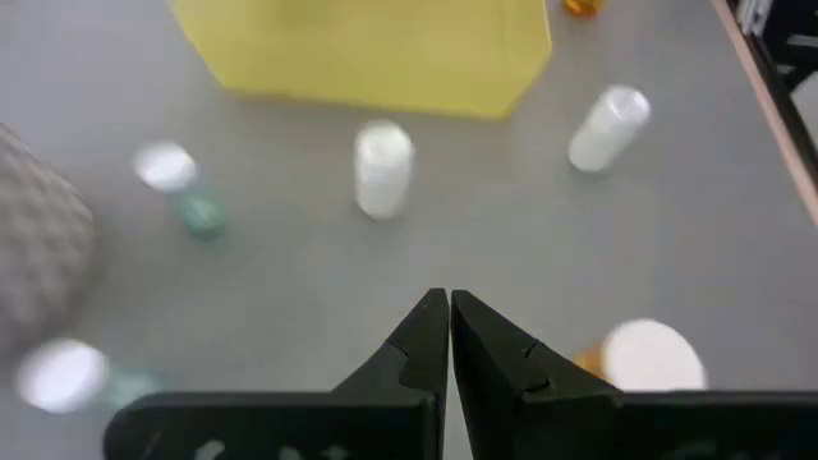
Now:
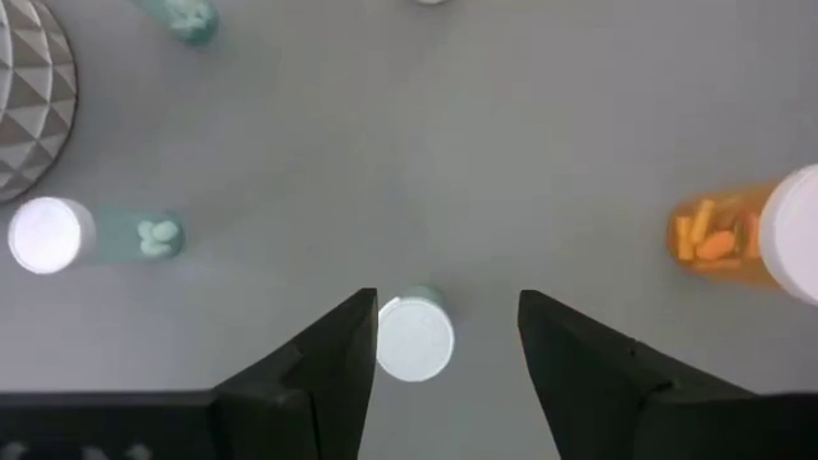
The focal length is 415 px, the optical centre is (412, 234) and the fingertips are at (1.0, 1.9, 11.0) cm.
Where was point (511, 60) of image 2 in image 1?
[440, 254]
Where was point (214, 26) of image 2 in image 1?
[222, 227]
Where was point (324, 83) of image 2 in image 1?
[300, 269]
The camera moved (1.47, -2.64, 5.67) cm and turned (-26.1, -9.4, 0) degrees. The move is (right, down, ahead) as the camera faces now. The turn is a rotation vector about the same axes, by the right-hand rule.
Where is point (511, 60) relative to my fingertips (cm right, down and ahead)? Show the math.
Match in image 1: (440, 254)
Lens distortion: small
With the camera's turn undone = (440, 254) rotated by (26.1, 9.4, 0) degrees = (517, 52)
Shift in y = 52 - 60 = -8 px, too small to triangulate
Estimated depth ≈ 18.6 cm
Right of the camera = (x - centre x) · depth / focal length = (511 - 412) · 18.6 / 415 = 4.4 cm
Down from the camera = (y - centre y) · depth / focal length = (60 - 234) · 18.6 / 415 = -7.8 cm
Offset = (right, down, depth) - fingertips = (4.4, -7.8, 18.6) - (1.0, 1.9, 11.0) = (3.4, -9.7, 7.6) cm
Is that point where the fingertips would close? no
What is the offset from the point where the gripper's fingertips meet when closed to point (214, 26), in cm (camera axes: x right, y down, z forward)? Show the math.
Match in image 1: (222, 227)
Lens distortion: small
With the camera's turn undone = (222, 227) rotated by (26.1, 9.4, 0) degrees = (283, 29)
Shift in x = 283 - 214 = 69 px
Pixels from centre = 283 - 412 = -129 px
Depth = (focal length · move right - pixels from centre · move ahead) / shift = (415 · 1.47 - (-129) · 5.67) / 69 = (610.05 - (-731.43)) / 69 = 1341.48 / 69 = 19.4 cm
Right of the camera ≈ -9.4 cm
Down from the camera ≈ -9.9 cm
Offset = (right, down, depth) - fingertips = (-9.4, -9.9, 19.4) - (1.0, 1.9, 11.0) = (-10.4, -11.8, 8.4) cm
Is that point where the fingertips would close? no
